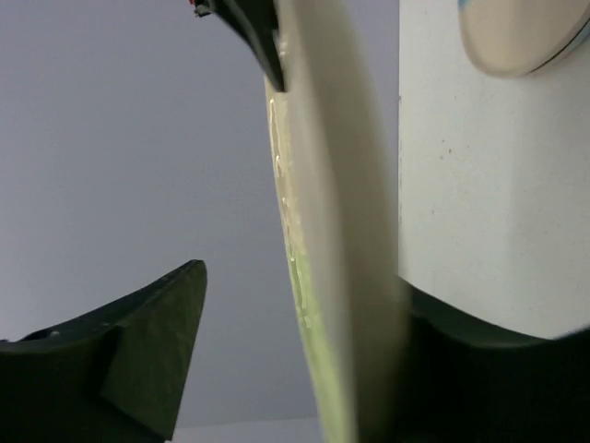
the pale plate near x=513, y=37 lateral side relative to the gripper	Right
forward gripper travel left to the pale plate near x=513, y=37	0.28 m
